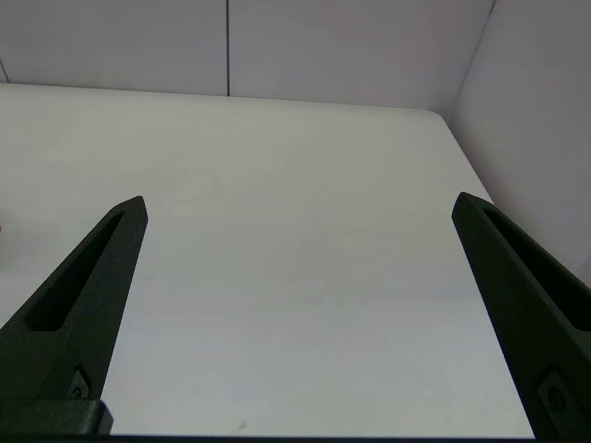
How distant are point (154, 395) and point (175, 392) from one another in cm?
1.6

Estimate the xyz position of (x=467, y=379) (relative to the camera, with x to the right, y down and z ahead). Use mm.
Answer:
(141, 131, 338)

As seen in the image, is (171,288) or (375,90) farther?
(375,90)

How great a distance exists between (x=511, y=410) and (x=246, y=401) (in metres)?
0.207

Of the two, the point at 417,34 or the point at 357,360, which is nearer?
the point at 357,360

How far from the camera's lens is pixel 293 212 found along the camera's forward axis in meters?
0.486

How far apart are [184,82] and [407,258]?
500 mm

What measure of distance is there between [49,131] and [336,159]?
0.440 m

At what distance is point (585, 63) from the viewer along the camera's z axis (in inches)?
18.09

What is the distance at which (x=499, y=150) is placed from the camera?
0.600m

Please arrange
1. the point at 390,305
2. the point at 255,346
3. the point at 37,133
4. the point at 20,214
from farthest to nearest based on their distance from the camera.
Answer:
1. the point at 37,133
2. the point at 20,214
3. the point at 390,305
4. the point at 255,346

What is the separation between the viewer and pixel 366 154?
61.4cm

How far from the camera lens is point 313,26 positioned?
2.119ft

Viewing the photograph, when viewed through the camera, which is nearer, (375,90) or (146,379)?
(146,379)

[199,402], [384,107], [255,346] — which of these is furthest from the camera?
[384,107]

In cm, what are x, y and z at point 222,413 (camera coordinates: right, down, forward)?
(-5.5, 14.4, 29.2)

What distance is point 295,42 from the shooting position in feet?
2.170

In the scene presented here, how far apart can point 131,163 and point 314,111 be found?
1.101 feet

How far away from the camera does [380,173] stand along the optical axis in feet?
1.882

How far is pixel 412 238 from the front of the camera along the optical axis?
471mm

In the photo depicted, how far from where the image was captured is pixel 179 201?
48.1 centimetres

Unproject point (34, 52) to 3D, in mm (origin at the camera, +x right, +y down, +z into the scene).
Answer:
(-453, -294, 651)

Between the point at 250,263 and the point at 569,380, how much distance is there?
34.9cm
